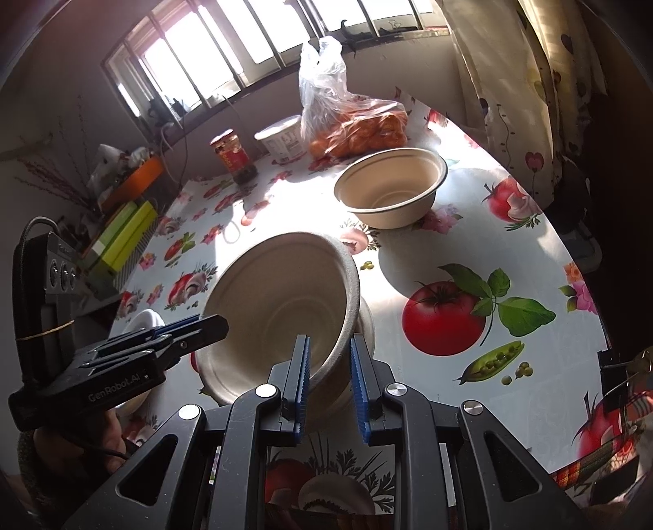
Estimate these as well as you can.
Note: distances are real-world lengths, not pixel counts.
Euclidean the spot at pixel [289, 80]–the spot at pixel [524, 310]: 76.0 cm.
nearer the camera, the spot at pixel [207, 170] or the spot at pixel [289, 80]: The spot at pixel [289, 80].
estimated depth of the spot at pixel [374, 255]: 25.2 cm.
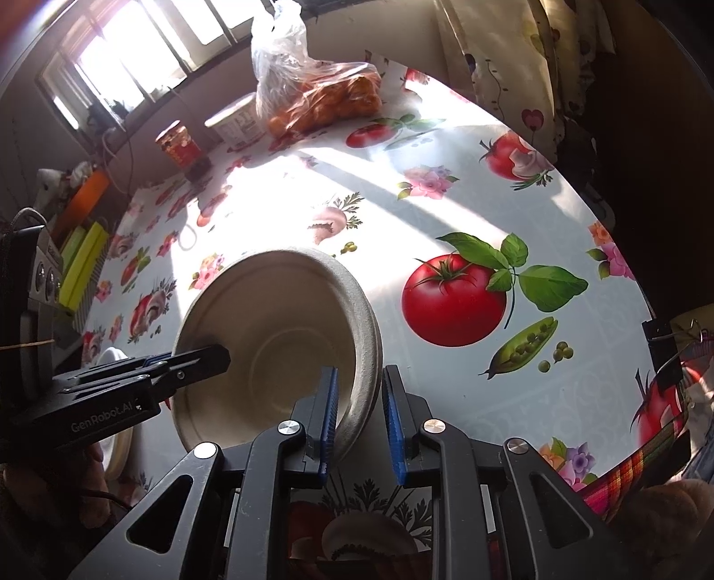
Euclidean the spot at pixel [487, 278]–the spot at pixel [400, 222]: 8.5 cm.
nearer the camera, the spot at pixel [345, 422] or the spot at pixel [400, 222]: The spot at pixel [345, 422].
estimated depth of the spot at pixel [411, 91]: 32.5 cm.
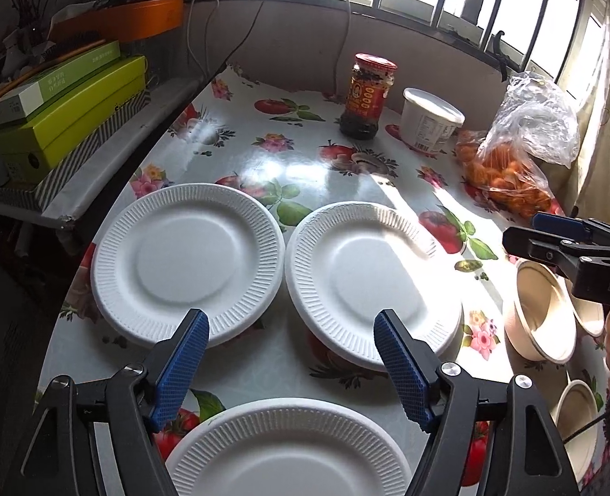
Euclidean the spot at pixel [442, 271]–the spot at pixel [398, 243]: 5.9 cm.
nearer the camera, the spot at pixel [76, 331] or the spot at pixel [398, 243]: The spot at pixel [76, 331].
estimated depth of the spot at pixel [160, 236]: 23.4 cm.
